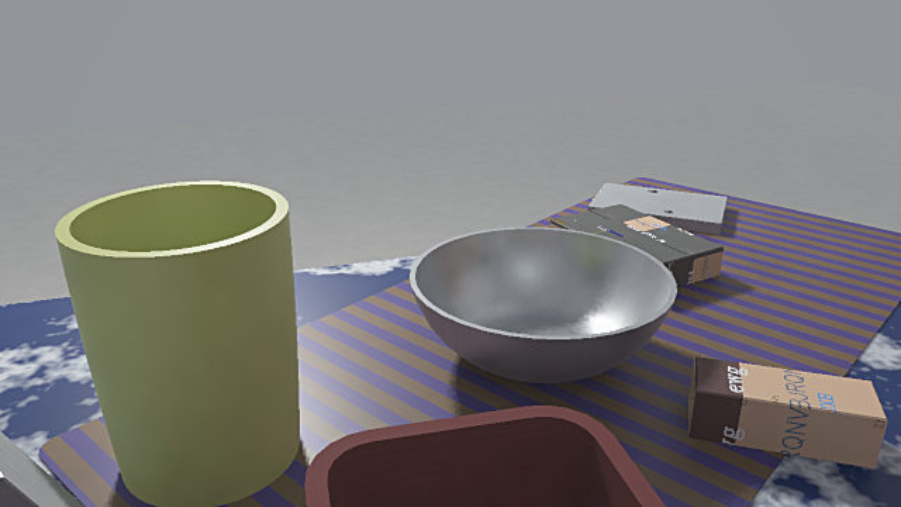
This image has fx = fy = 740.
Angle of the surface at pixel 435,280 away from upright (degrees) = 26
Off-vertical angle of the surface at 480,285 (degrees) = 39
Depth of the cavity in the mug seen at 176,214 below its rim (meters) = 0.107
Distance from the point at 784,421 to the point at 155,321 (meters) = 0.271
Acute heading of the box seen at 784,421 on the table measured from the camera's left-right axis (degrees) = 16
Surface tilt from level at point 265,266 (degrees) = 89
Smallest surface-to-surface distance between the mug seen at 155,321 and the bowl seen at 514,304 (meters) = 0.068
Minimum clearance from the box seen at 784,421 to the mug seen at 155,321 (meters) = 0.182
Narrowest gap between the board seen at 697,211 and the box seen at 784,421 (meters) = 0.249
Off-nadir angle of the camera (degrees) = 67
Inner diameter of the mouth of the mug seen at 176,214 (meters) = 0.079
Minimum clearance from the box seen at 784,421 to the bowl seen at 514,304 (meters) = 0.022
